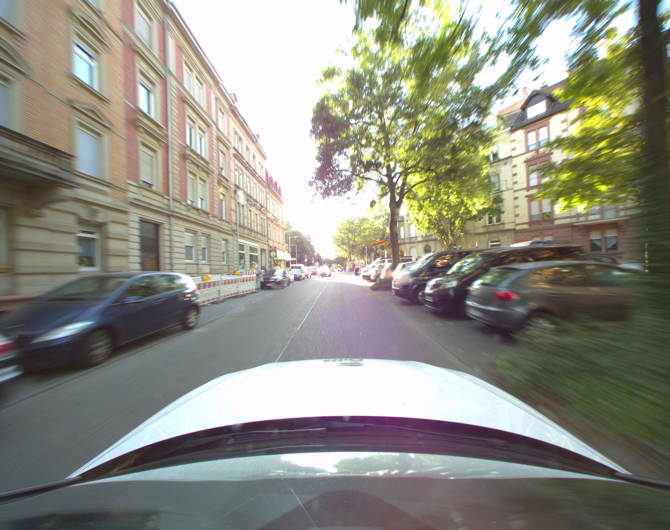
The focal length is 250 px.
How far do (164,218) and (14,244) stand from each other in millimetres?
6640

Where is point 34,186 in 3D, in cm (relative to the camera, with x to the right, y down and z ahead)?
(-919, -229, 756)

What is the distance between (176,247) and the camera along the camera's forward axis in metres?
14.5

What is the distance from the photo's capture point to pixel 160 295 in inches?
231

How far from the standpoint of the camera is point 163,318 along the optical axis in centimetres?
583

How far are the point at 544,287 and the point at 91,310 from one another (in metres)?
7.99

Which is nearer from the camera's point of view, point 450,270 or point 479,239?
point 450,270

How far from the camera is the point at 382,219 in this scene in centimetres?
6364

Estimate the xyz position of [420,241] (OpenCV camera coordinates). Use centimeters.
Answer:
(1232, -339, 3841)

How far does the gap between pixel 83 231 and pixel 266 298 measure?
25.0 feet

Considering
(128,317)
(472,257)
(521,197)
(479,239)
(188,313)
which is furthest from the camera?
(479,239)

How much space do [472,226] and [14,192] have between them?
35984 millimetres

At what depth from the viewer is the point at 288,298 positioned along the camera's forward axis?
12.6m

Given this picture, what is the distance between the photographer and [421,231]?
3136cm

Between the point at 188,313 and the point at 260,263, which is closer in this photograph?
the point at 188,313

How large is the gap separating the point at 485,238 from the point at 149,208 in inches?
1290

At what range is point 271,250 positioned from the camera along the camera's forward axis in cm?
3349

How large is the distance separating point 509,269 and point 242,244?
77.6 feet

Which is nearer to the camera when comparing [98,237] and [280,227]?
[98,237]

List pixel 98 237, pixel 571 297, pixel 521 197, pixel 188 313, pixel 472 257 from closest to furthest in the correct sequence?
pixel 571 297
pixel 188 313
pixel 472 257
pixel 98 237
pixel 521 197

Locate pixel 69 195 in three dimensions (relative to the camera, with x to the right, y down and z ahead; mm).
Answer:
(-8311, -2065, 7724)

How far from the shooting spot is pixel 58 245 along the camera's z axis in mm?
8460

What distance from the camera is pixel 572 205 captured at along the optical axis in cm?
1135
